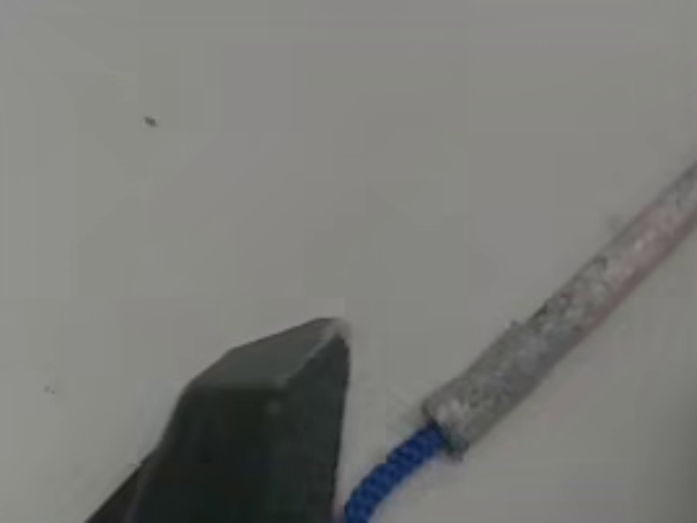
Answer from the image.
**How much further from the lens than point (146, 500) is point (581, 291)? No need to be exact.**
That's about 3 centimeters.

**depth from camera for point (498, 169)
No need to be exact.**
About 11 centimeters.

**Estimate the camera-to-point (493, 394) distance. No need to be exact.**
Roughly 10 centimeters.

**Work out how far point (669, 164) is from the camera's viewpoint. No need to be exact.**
About 11 centimeters.

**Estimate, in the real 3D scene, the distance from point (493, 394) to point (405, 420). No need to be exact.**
I get 1 centimeter.

